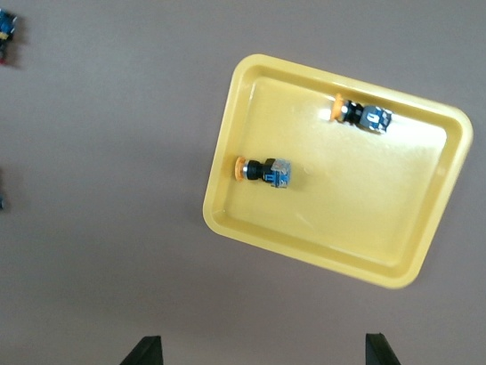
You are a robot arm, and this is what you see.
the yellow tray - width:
329 mm
